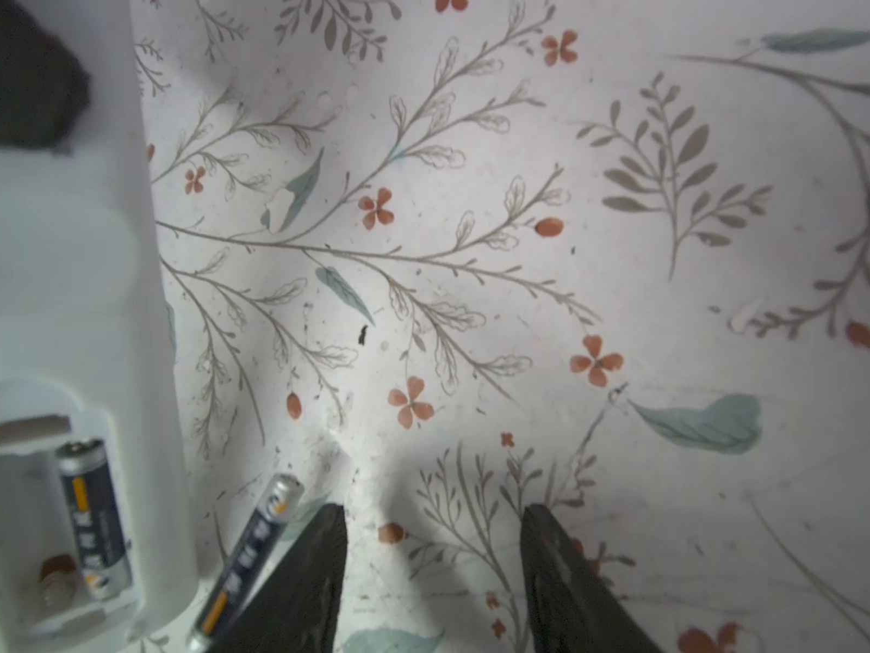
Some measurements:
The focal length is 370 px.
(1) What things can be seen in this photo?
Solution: A white plastic object with a battery in its compartment, a loose battery, a surface with a floral pattern, and two dark gripper fingers.
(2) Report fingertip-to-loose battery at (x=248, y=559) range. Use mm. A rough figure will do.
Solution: 52
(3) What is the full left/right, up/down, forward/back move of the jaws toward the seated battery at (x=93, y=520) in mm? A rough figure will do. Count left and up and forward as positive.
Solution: [+83, +5, -2]
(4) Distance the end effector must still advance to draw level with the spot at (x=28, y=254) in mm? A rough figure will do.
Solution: 6
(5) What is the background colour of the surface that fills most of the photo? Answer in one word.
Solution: White
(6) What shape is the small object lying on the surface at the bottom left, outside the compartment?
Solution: A thin cylinder
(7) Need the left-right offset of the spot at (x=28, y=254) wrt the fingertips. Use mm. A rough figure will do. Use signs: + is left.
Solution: +76
